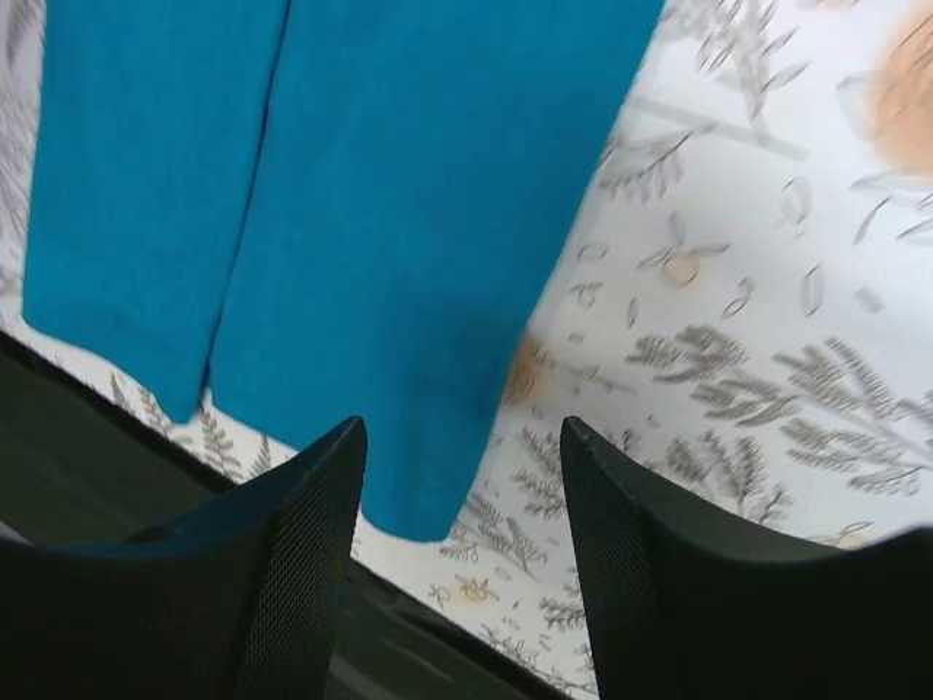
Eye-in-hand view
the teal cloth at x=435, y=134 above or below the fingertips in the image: Above.
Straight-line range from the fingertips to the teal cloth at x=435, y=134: 9.2 cm.
